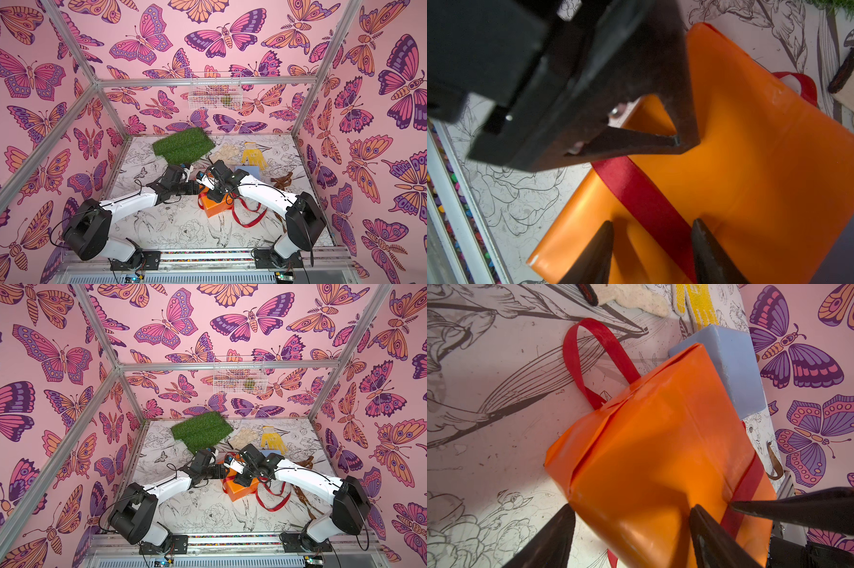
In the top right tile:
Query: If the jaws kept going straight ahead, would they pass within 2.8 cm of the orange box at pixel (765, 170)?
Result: no
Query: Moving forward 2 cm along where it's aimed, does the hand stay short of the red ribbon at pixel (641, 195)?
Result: no
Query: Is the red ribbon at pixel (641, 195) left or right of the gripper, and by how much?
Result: 0.8 cm to the left
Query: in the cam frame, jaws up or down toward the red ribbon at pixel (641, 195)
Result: up
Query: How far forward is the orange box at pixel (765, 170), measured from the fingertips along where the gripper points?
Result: roughly 1.5 cm
